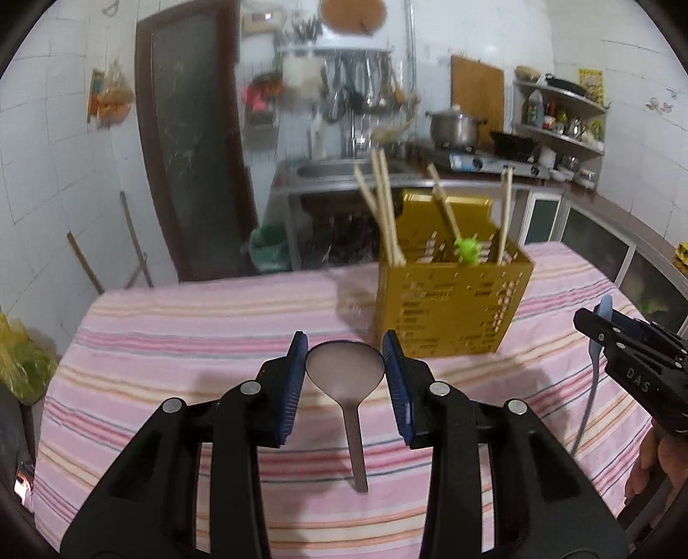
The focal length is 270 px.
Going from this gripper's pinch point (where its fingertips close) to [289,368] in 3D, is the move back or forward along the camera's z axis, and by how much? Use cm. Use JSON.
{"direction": "back", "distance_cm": 4.0}

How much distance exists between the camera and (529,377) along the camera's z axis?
237 mm

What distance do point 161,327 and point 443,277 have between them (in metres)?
0.373

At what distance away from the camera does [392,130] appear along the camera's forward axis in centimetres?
129.9

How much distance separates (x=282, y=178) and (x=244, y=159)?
19.78 inches

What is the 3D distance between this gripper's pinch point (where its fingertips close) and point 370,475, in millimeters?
147

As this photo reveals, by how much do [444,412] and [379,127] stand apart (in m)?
1.480

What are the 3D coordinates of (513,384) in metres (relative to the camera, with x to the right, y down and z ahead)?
(0.190, 0.124, 0.235)

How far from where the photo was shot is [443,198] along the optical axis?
0.254 metres

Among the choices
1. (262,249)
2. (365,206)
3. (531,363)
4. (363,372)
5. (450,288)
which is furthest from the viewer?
(262,249)

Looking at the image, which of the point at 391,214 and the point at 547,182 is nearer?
the point at 391,214

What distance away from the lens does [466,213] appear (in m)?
0.265

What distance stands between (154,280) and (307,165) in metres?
1.374

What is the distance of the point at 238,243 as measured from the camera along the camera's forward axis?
5.195ft

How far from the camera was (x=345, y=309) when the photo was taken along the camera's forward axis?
1.161 ft

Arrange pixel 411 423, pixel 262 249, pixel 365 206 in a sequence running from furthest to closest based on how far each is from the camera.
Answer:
pixel 262 249, pixel 365 206, pixel 411 423

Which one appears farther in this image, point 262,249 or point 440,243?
point 262,249

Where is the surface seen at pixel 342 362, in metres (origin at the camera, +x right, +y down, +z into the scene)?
(-0.001, 0.043, 0.126)

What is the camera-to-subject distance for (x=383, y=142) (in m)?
1.323

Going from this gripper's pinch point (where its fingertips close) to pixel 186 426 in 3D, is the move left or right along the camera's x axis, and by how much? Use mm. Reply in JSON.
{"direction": "left", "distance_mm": 46}

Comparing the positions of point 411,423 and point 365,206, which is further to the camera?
point 365,206

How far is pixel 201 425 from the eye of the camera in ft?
0.201

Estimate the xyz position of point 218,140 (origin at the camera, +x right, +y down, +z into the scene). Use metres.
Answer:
(-0.691, -0.735, 1.219)

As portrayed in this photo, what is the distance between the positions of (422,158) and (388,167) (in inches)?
10.75

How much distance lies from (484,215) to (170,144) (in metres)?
1.609

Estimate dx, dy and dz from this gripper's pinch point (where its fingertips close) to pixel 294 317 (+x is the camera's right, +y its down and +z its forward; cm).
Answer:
(-6.5, 2.3, 21.2)

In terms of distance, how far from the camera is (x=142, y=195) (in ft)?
4.098
